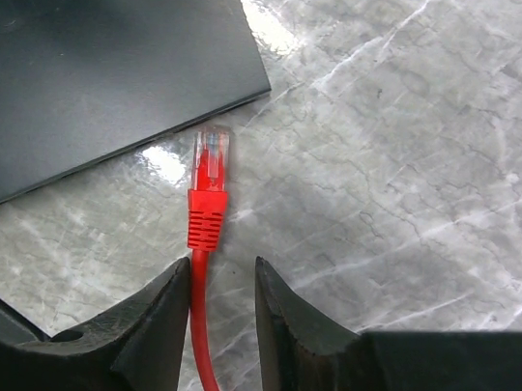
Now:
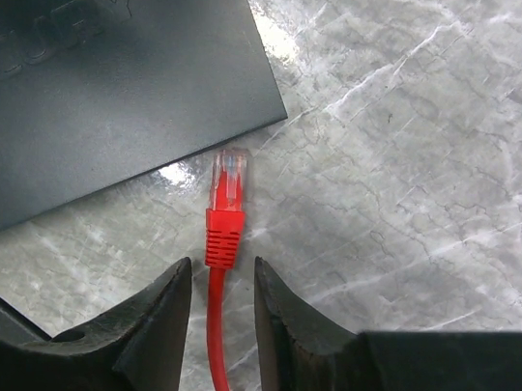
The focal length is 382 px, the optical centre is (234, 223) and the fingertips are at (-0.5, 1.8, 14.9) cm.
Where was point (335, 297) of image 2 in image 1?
[324, 281]
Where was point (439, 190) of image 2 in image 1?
[430, 169]
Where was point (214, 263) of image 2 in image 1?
[196, 245]
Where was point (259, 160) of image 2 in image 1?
[244, 138]
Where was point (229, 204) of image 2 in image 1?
[211, 183]
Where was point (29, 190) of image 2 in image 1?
[4, 168]
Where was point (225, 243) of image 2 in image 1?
[207, 224]
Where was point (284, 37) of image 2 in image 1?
[269, 8]
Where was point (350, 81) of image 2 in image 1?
[338, 55]
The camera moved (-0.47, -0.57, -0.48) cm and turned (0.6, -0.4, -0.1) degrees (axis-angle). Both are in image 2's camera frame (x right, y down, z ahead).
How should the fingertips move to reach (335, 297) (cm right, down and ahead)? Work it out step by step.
Same point in image 1: (324, 281)
Lens distortion: small
Corrected for the turn = (324, 281) rotated by (-0.6, 0.4, 0.1) degrees = (327, 285)
Shift in y = 285 - 297 = -12 px
Pixels from centre = 285 - 223 = 62 px
Depth = (focal length * move down - pixels from centre * move ahead) / shift = (382 * (-0.57) - 62 * (-0.48)) / (-12) = (-217.74 - (-29.76)) / (-12) = -187.98 / (-12) = 15.7 cm
Right of the camera = (x - centre x) * depth / focal length = (335 - 234) * 15.7 / 382 = 4.2 cm
Down from the camera = (y - centre y) * depth / focal length = (297 - 223) * 15.7 / 382 = 3.0 cm
Offset = (right, down, depth) - fingertips = (4.2, 3.0, 15.7) - (-0.5, 1.8, 14.9) = (4.7, 1.2, 0.8) cm
Between the fingers? maybe
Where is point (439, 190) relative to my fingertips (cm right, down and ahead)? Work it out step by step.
Same point in image 1: (430, 169)
Lens distortion: small
Corrected for the turn = (430, 169) rotated by (-0.6, 0.4, 0.1) degrees = (433, 173)
Shift in y = 173 - 190 = -17 px
Pixels from centre = 173 - 223 = -50 px
Depth = (focal length * move down - pixels from centre * move ahead) / shift = (382 * (-0.57) - (-50) * (-0.48)) / (-17) = (-217.74 - 24) / (-17) = -241.74 / (-17) = 14.2 cm
Right of the camera = (x - centre x) * depth / focal length = (439 - 234) * 14.2 / 382 = 7.6 cm
Down from the camera = (y - centre y) * depth / focal length = (190 - 223) * 14.2 / 382 = -1.2 cm
Offset = (right, down, depth) - fingertips = (7.6, -1.2, 14.2) - (-0.5, 1.8, 14.9) = (8.1, -3.0, -0.7) cm
Between the fingers? no
